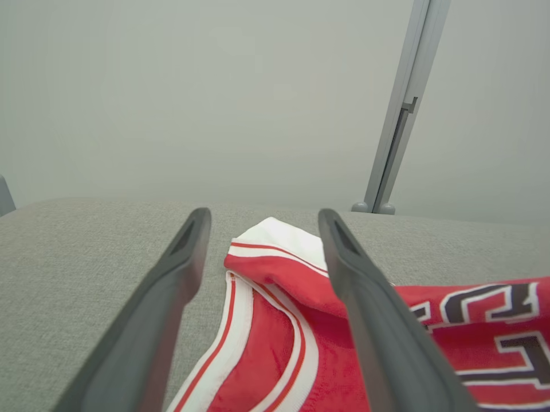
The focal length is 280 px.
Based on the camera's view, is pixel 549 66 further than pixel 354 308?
Yes

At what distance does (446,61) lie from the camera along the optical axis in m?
0.549

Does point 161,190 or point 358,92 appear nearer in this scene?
point 358,92

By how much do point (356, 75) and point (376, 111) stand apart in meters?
0.089

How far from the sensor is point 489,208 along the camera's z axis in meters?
0.708

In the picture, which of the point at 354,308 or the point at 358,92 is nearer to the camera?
the point at 354,308

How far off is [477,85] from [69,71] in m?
0.866

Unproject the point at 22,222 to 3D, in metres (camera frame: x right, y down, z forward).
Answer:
(-0.320, 0.022, 0.343)

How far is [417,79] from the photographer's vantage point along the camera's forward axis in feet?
1.870

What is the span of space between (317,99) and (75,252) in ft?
1.663

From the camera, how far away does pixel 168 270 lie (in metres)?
0.077

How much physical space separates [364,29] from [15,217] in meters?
0.652

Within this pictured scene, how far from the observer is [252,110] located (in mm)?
606

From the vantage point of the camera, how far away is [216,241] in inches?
12.48

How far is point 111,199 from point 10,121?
476mm

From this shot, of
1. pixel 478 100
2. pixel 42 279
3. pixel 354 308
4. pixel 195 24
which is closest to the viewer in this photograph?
pixel 354 308

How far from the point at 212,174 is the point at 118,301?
0.475 metres

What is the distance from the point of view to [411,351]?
0.189 feet

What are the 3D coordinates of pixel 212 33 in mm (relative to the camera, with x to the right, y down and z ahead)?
(-123, -340, 535)

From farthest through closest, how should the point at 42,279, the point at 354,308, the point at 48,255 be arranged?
the point at 48,255
the point at 42,279
the point at 354,308

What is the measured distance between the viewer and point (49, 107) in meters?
0.613

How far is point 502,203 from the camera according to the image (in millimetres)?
700

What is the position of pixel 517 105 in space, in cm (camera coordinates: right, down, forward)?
(52.4, -21.8, 58.3)
